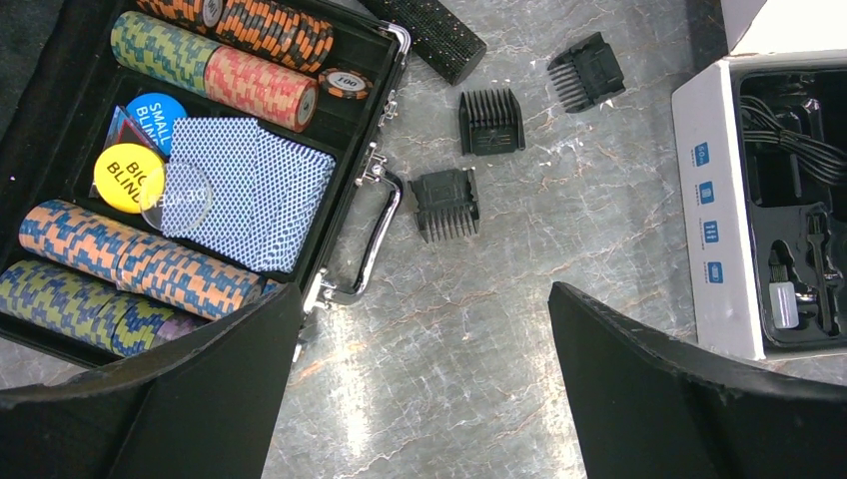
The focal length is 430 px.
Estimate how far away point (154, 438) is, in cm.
6.9
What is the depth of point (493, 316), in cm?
33.6
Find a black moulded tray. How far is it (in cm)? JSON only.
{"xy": [80, 85], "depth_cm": 29.3}
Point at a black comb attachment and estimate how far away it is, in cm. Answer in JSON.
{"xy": [489, 107], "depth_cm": 33.8}
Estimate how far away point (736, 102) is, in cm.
29.5
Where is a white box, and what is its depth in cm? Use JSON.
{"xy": [783, 32], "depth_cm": 29.6}
